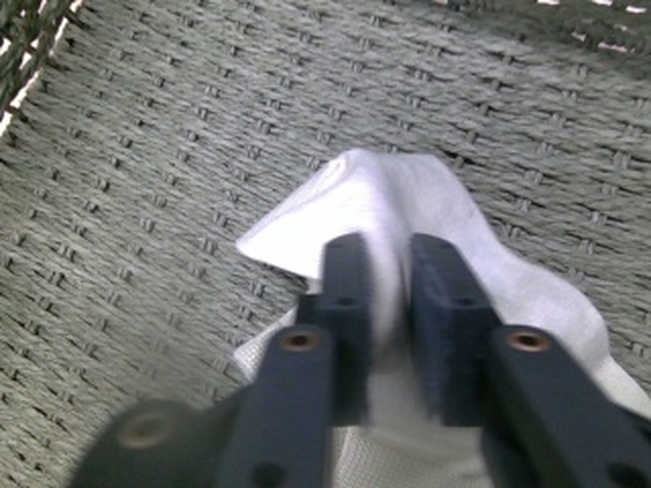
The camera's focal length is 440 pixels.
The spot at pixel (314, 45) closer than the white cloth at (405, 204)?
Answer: No.
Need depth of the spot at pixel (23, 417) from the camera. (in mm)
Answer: Approximately 180 mm.
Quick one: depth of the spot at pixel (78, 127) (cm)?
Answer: It's about 19.6 cm away.
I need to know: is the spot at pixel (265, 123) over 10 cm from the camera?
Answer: Yes.
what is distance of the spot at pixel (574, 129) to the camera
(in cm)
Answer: Roughly 15.0 cm.
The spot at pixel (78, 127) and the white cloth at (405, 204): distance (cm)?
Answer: 15.0 cm or so.
